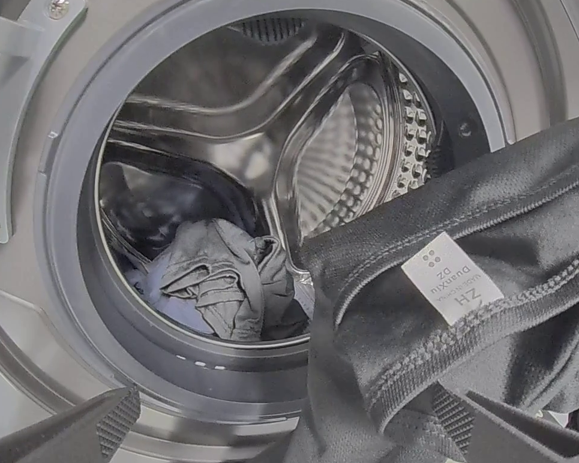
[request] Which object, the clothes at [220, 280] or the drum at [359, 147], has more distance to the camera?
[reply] The drum is more distant.
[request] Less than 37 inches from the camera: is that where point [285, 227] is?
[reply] yes
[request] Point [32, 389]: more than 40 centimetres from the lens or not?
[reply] no
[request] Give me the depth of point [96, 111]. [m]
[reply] Its depth is about 0.117 metres.
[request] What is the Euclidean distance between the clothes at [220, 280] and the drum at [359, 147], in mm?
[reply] That's roughly 314 millimetres.
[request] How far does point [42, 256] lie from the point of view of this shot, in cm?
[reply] Estimated at 13.6 centimetres.
